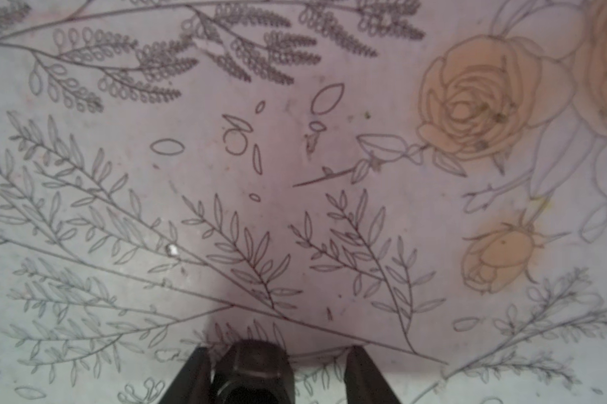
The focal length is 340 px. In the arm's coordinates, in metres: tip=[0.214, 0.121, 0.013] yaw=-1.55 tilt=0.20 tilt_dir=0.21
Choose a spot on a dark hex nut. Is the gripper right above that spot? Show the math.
Dark hex nut: at (253, 382)
Spot straight below the gripper: (275, 368)
Error right in the image ≈ -0.005 m
Error up in the image ≈ 0.002 m
Image right, in the arm's axes = (cos(yaw), sin(yaw)) = (cos(-1.55), sin(-1.55)) = (0.021, -1.000)
Image up, in the arm's axes = (-sin(yaw), cos(yaw)) = (1.000, 0.021)
Move = error right * image right + error up * image up = -0.005 * (0.021, -1.000) + 0.002 * (1.000, 0.021) = (0.002, 0.005) m
New position = tip + move = (0.214, 0.121) + (0.002, 0.005) = (0.216, 0.126) m
Length of the move = sqrt(0.002^2 + 0.005^2) = 0.005 m
Lined up (within 0.02 m)? 0.005 < 0.02, so yes
